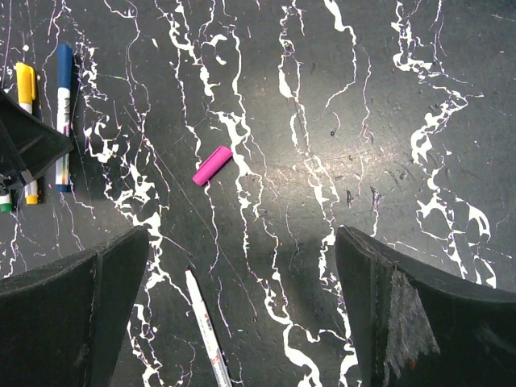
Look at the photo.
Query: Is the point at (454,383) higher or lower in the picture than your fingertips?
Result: The point at (454,383) is lower in the picture.
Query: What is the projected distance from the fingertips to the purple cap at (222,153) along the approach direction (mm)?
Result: 121 mm or so.
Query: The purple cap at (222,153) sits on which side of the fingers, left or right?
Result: Left, judging by the image.
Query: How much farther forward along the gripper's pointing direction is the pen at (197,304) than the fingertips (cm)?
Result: 2.2 cm more.
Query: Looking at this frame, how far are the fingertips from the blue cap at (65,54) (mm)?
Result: Distance is 280 mm.
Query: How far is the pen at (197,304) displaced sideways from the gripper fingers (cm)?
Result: It comes to 4.4 cm to the left.
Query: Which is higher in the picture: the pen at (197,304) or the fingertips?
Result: The fingertips are higher in the picture.
